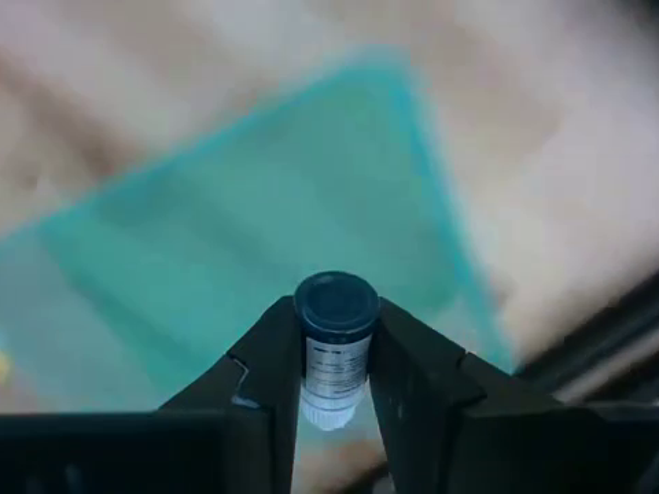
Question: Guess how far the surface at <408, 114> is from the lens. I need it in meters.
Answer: about 0.242 meters

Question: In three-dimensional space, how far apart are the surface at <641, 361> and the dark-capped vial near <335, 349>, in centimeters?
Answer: about 30.8 centimeters

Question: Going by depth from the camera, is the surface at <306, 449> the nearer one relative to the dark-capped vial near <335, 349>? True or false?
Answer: false

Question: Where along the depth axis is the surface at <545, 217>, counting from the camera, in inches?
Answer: about 10.7 inches

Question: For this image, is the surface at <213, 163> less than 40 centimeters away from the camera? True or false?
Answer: true

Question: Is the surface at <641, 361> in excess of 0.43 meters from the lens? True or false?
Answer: false

